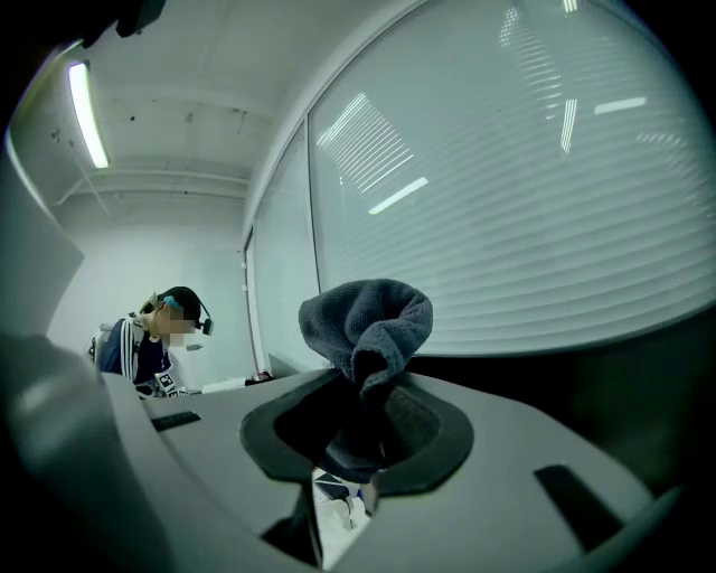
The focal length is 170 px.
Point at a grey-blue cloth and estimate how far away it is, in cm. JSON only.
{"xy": [388, 325], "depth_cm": 9.9}
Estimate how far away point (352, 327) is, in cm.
10.8
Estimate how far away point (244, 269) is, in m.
2.289
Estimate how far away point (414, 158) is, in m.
0.324
